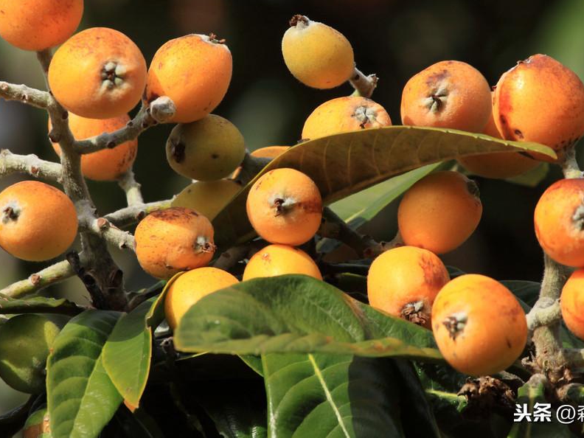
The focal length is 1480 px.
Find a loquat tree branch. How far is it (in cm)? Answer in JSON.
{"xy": [80, 196], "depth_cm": 55.8}
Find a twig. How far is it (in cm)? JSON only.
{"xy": [131, 128], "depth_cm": 54.7}
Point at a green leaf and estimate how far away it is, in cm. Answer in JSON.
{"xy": [363, 165], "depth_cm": 54.1}
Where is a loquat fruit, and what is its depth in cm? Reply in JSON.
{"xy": [541, 104], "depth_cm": 52.3}
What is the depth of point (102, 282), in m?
0.558
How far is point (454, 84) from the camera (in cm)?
53.0
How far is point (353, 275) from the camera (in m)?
0.564
